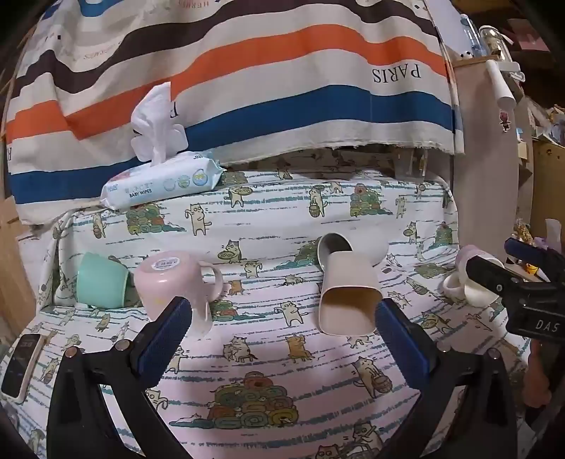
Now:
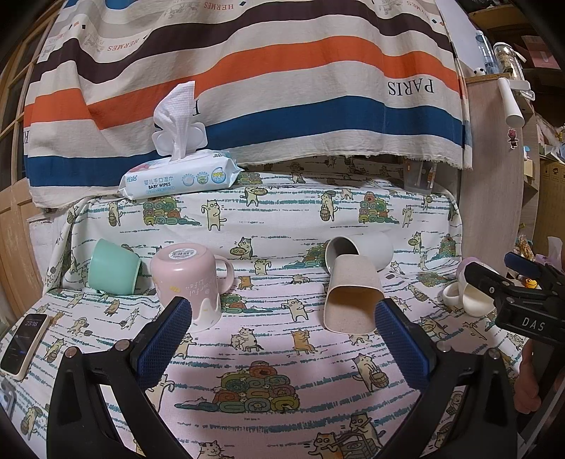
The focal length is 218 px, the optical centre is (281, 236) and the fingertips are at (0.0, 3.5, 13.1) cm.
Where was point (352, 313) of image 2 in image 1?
[349, 313]
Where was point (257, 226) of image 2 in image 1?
[244, 228]
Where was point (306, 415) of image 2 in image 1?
[306, 428]
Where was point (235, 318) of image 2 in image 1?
[226, 326]
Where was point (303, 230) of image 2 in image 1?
[292, 228]
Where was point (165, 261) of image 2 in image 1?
[149, 272]
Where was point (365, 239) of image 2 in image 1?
[358, 233]
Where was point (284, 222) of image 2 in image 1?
[271, 221]
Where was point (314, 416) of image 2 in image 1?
[314, 428]
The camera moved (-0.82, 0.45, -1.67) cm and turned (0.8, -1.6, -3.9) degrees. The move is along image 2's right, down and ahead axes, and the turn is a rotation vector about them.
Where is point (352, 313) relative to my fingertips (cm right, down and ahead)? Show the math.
Match in image 1: (349, 313)
Lens distortion: small
With the camera's turn undone = (349, 313) rotated by (-0.8, 1.6, 3.9) degrees = (351, 322)
Shift in y = 322 − 313 = 9 px, too small to triangulate
Depth by eye ≈ 27.2 cm
Right of the camera ≈ 9.6 cm
Down from the camera ≈ 10.6 cm
Offset = (right, down, depth) − fingertips = (9.6, 10.6, 27.2) − (0.0, 3.5, 13.1) = (9.6, 7.1, 14.1) cm
Would the fingertips close on that exact spot? no
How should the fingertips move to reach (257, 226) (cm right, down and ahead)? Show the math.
Match in image 1: (244, 228)
Lens distortion: small
With the camera's turn undone = (244, 228) rotated by (-0.8, 1.6, 3.9) degrees = (251, 229)
Shift in x = 251 − 257 = -6 px, too small to triangulate
Depth by eye ≈ 35.8 cm
Right of the camera = (x − centre x) × depth / focal length = (257 − 281) × 35.8 / 218 = -3.9 cm
Down from the camera = (y − centre y) × depth / focal length = (226 − 236) × 35.8 / 218 = -1.6 cm
Offset = (right, down, depth) − fingertips = (-3.9, -1.6, 35.8) − (0.0, 3.5, 13.1) = (-3.9, -5.1, 22.7) cm
Would the fingertips close on that exact spot? no
